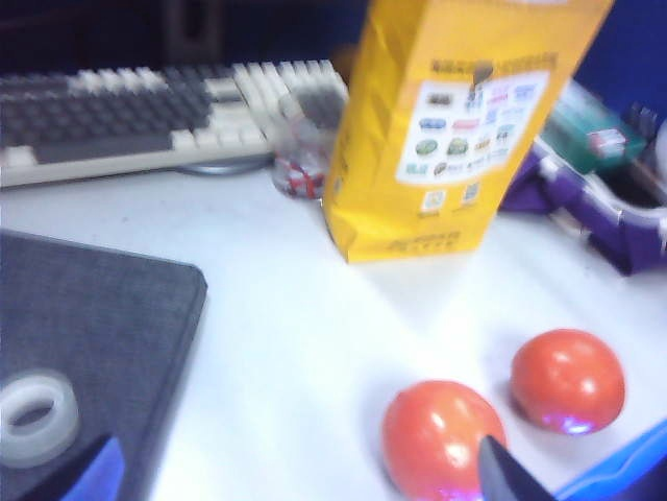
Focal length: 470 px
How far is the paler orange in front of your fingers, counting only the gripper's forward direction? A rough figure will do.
120 mm
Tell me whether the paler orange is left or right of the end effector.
right
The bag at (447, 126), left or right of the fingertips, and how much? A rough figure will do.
right: 84 mm
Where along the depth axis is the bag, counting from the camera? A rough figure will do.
348 mm
